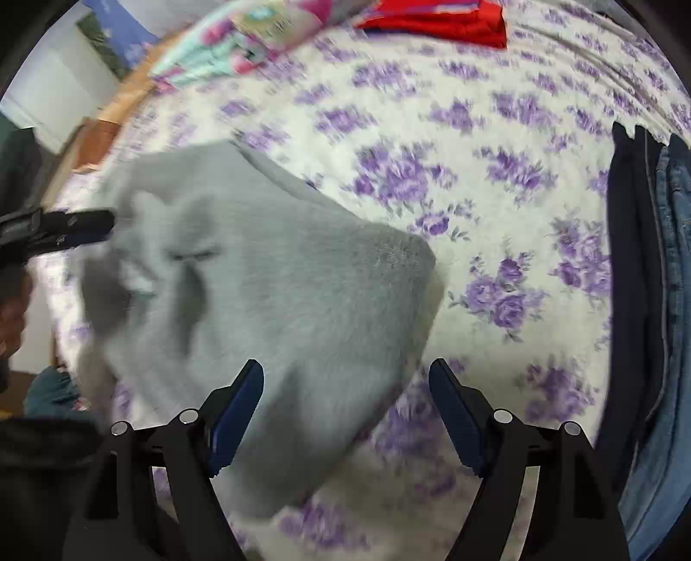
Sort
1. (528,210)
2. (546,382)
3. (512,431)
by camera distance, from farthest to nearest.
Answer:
(528,210) > (546,382) > (512,431)

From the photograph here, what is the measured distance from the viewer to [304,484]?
5.10 inches

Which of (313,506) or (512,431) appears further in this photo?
(313,506)

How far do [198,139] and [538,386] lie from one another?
1.323ft

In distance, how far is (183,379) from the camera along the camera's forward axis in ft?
0.50

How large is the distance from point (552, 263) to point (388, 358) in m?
0.13

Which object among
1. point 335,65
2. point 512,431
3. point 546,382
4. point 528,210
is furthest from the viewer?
point 335,65

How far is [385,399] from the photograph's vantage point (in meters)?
0.14

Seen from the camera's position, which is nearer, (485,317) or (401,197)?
(485,317)

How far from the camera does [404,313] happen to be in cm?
12.8

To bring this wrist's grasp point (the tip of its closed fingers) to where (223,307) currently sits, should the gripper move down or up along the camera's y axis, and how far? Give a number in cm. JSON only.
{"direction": "up", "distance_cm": 2.8}

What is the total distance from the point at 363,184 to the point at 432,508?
0.737ft

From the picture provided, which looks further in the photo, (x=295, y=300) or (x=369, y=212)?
(x=369, y=212)

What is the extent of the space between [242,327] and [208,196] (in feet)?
0.28

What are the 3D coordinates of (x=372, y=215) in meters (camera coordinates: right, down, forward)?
(0.017, -0.054, 0.177)

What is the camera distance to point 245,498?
0.12 m

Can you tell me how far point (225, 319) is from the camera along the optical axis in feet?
0.51

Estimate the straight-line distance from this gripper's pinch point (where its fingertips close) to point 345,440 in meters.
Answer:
0.05

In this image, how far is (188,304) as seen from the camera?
157 mm

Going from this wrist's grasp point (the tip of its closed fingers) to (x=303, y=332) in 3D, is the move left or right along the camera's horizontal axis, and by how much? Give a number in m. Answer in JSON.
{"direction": "left", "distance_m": 0.023}

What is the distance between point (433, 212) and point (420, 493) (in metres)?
0.18

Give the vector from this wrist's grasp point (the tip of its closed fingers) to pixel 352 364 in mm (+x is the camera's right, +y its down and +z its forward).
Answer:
(2, -1, 1)

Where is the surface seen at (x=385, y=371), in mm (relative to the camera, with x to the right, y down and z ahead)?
(20, 40, 131)

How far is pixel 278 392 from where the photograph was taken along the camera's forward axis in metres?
0.13

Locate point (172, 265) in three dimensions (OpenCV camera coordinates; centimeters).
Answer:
(-11.8, -1.9, 15.2)

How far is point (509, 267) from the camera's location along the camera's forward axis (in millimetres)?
143

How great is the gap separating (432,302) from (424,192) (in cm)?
7.9
